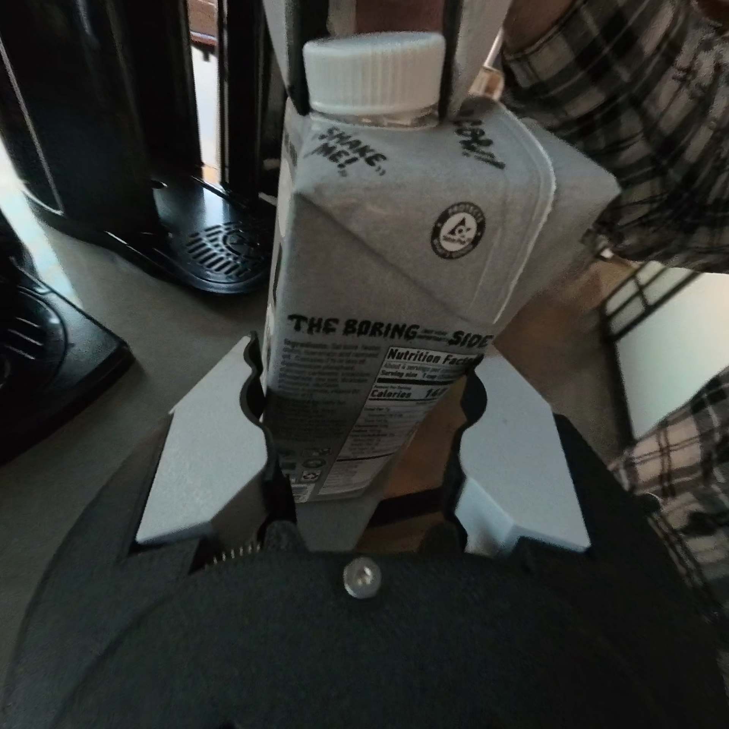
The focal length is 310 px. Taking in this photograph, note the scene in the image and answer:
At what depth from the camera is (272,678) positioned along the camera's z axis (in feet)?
0.130

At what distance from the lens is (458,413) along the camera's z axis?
1.712 ft

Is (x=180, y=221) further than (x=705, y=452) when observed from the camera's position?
Yes

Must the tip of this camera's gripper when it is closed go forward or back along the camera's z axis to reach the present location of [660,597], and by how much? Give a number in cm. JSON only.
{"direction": "back", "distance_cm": 10.2}

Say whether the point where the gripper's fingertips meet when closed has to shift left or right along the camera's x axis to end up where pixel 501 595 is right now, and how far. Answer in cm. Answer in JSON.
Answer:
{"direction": "right", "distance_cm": 2.1}

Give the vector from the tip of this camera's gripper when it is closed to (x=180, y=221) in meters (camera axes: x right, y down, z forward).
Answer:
(-0.201, -0.141, 0.183)

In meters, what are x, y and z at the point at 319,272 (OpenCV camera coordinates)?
(-0.011, -0.022, 0.072)

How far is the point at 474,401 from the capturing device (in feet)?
0.322

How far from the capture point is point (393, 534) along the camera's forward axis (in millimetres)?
384

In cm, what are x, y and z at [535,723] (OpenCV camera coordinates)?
(2.0, 4.3, 3.6)

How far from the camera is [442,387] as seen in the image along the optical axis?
0.374 feet

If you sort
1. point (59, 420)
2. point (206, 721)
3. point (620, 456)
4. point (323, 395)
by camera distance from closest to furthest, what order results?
point (206, 721) → point (323, 395) → point (59, 420) → point (620, 456)

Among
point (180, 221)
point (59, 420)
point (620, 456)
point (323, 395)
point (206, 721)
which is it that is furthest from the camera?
point (180, 221)

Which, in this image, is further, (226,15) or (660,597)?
(226,15)

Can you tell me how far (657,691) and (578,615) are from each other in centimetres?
1.1

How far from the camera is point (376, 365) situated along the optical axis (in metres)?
0.100

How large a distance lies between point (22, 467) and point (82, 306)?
0.137m

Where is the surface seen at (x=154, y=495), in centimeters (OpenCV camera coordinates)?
(-4.5, 2.8, 6.5)

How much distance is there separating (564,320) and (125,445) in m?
3.488

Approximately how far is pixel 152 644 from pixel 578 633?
5.9cm

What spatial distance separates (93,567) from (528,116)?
1.007 feet

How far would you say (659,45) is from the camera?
0.175m

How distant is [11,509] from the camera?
0.158m

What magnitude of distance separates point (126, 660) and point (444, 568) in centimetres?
4.6

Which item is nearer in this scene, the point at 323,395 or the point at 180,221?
the point at 323,395

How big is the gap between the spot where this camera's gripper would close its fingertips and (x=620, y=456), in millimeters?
274

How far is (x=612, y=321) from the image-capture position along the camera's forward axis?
3.133m
